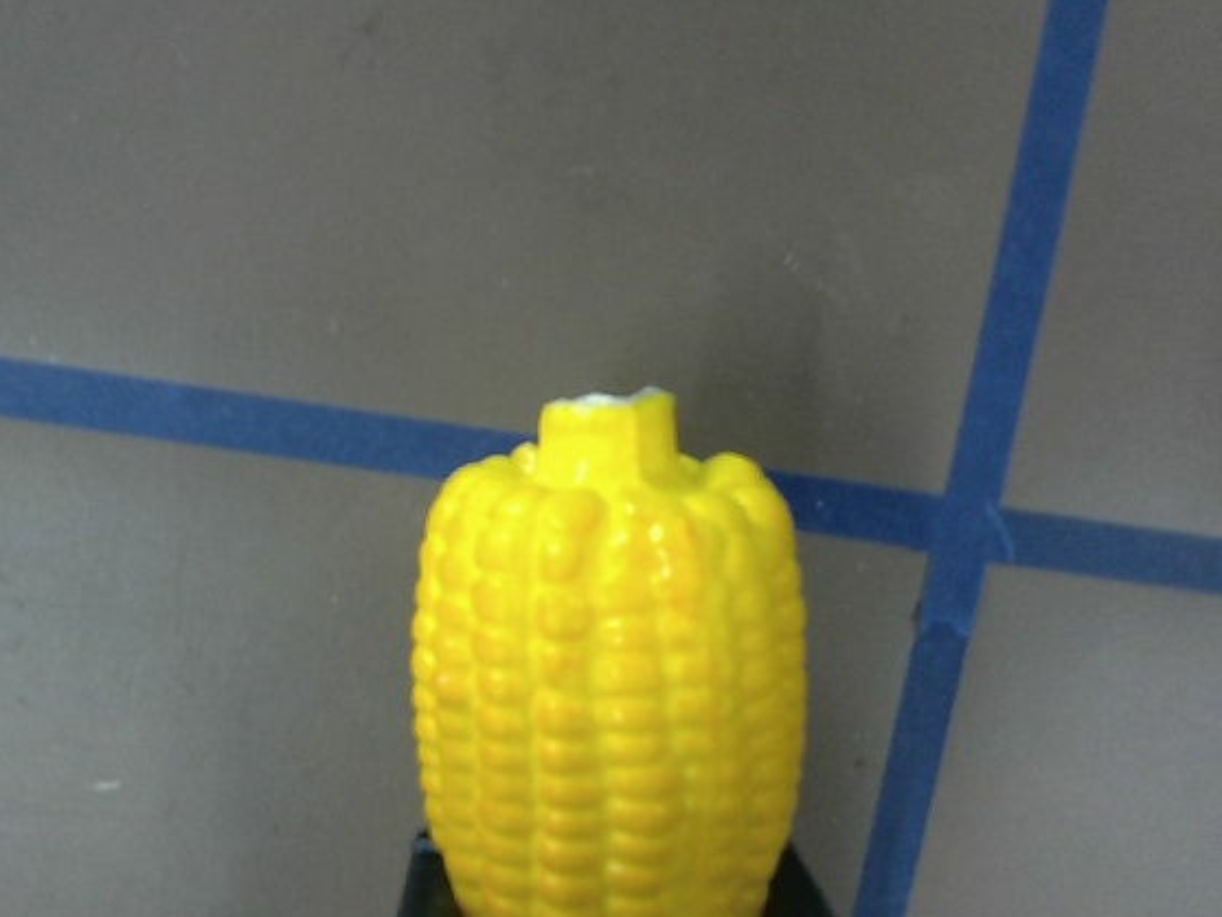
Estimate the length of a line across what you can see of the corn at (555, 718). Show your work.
Real size: about 4.9 cm
Opposite edges: (415, 718), (806, 718)
Size in the image = 806 - 415 = 391 px
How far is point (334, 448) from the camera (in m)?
0.174
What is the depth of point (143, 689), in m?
0.181
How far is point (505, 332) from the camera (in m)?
0.171
